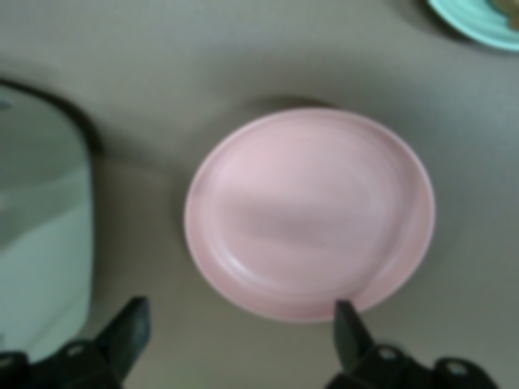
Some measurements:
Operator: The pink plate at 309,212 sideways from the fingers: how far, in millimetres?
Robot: Right 51 mm.
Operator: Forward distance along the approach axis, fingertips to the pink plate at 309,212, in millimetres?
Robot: 112 mm.
